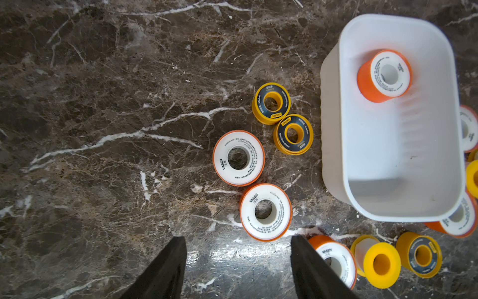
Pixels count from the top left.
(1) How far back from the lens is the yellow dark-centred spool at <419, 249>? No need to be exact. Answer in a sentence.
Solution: From the viewpoint of this photo, the yellow dark-centred spool at <419, 249> is 255 millimetres away.
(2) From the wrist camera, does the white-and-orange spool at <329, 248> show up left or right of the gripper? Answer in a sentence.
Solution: Horizontally, the white-and-orange spool at <329, 248> is offset from the gripper to the right.
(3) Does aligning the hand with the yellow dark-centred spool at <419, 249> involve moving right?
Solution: yes
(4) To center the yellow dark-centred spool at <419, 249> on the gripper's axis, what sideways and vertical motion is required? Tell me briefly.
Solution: It's 278 millimetres to the right and 155 millimetres down.
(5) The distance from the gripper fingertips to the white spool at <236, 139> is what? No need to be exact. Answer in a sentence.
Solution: The gap from the gripper tips to the white spool at <236, 139> is around 149 millimetres.
